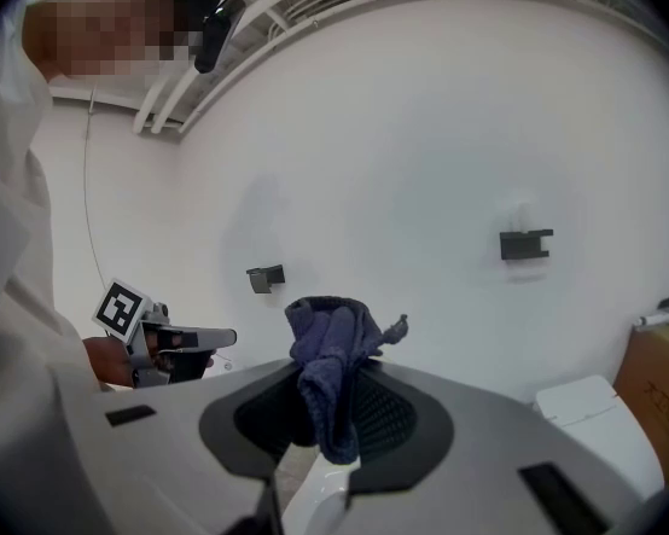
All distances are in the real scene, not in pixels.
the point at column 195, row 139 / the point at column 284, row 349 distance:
73.0 in
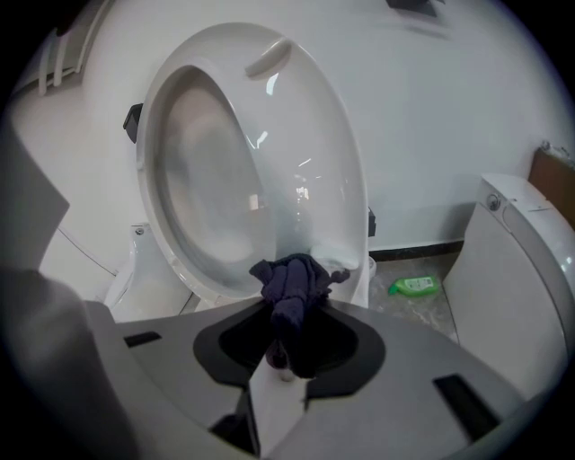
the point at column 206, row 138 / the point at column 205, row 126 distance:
0.8 in
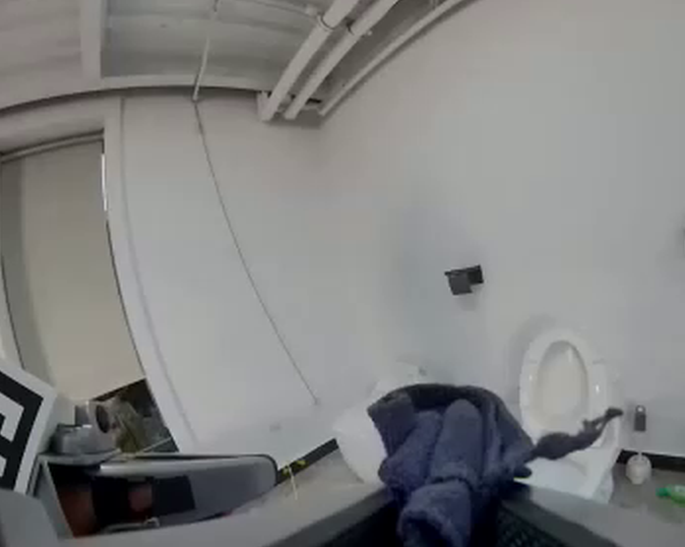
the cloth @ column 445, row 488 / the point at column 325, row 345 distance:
86.7 in
